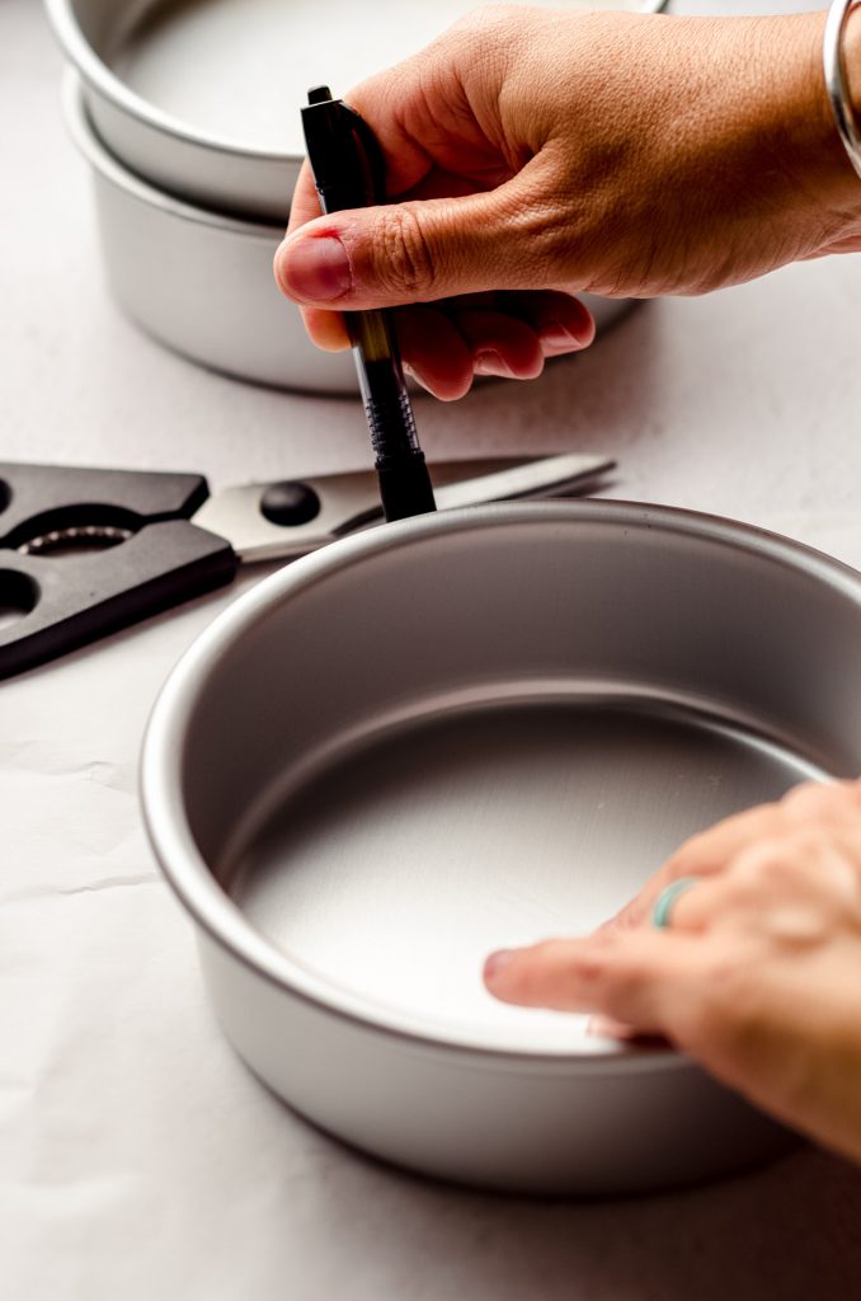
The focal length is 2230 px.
need width of the black pen
I need it in centimetres. Tell me briefly.
Answer:
Maybe 1.1 cm.
how long the scissors blade at (362,501) is? I need it in centimetres. Tell me briefly.
Answer:
Probably 11.3 cm.
Actual length of the metal cake pan at (211,277), please. I need it in centimetres. Answer in a sentence.
Answer:
I'd put the metal cake pan at (211,277) at 16.5 cm.
